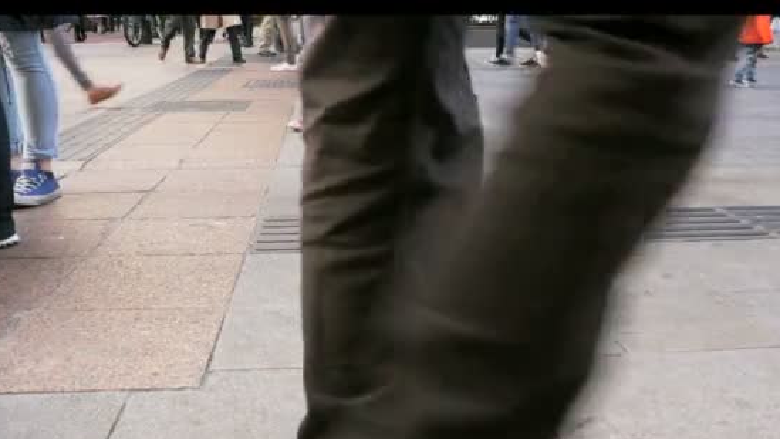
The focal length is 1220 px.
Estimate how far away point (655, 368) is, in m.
2.952
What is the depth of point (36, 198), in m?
4.365
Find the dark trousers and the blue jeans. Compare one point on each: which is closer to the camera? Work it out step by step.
Dark trousers: at (465, 250), depth: about 176.4 cm
Blue jeans: at (27, 94), depth: about 427.1 cm
Depths: 176.4 < 427.1
Closer to the camera: dark trousers
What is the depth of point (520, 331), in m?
1.745
